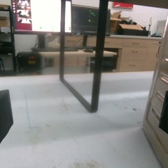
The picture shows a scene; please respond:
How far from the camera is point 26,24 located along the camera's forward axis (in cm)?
139.1

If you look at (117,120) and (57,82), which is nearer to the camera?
(117,120)

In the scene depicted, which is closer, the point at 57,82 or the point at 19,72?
the point at 57,82

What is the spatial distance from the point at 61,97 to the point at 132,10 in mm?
3380

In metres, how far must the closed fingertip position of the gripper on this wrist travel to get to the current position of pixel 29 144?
0.093

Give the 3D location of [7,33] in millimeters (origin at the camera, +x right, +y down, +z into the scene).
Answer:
(-1427, -932, 2698)

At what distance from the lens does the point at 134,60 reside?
3.024m

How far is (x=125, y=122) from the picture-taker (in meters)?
0.221

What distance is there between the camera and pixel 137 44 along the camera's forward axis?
9.671 feet

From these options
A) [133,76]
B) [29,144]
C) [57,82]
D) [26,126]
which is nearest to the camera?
[29,144]

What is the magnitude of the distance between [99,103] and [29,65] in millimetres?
2617

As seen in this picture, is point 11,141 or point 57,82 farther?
point 57,82

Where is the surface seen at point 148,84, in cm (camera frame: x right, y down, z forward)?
(16.8, 0.1, 41.4)

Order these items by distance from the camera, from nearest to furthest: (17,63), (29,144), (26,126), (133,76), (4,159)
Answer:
(4,159)
(29,144)
(26,126)
(133,76)
(17,63)

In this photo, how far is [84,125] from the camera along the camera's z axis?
0.669ft

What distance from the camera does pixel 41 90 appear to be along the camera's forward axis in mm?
315

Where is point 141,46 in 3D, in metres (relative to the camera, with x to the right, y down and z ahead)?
(1.082, -0.709, 2.980)

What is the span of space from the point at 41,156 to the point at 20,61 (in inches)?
108.82

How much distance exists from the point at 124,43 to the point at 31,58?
1.702 meters

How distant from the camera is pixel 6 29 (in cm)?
244.8

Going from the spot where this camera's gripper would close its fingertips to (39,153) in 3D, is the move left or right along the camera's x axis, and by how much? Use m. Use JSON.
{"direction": "left", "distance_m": 0.044}

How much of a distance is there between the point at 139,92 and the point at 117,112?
12.4 centimetres

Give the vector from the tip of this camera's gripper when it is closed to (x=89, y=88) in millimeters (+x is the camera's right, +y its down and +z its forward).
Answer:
(12, 3, 234)

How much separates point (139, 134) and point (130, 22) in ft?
10.902

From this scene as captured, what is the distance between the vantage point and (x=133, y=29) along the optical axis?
2.962 m

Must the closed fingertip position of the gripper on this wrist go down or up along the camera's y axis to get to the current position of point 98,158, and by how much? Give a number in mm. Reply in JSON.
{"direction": "down", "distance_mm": 66}

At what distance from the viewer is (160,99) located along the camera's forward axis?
161mm
